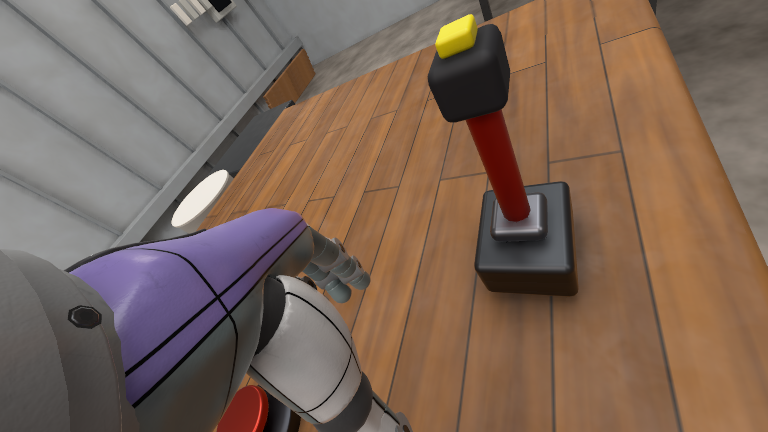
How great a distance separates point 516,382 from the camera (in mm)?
281

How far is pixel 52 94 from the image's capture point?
2.527 meters

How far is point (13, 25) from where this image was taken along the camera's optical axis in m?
2.379

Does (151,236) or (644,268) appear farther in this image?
(151,236)

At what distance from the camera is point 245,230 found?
0.308 feet

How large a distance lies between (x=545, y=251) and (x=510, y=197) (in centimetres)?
6.4

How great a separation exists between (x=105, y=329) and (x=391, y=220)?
1.499ft

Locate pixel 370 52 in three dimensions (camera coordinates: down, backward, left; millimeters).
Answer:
(-2137, -3912, 176)

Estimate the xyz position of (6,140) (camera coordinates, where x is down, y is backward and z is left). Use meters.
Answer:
(-0.581, -2.303, 2.905)

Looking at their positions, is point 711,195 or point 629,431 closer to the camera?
point 629,431

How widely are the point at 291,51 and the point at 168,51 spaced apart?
1.732m

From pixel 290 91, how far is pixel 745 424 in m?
4.270

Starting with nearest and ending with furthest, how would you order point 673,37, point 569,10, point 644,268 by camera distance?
1. point 644,268
2. point 569,10
3. point 673,37

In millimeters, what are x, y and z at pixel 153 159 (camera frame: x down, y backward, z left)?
(-583, -3088, 2379)

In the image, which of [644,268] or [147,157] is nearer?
[644,268]

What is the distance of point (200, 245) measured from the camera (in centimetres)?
7.3

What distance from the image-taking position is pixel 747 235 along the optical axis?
26.2 centimetres

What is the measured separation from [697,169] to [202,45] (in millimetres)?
4521

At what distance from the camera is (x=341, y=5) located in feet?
13.596

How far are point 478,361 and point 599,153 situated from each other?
0.299 meters

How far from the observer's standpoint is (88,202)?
8.714ft

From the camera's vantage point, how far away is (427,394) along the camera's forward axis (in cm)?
31.3

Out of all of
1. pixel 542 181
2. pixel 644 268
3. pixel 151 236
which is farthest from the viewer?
pixel 151 236
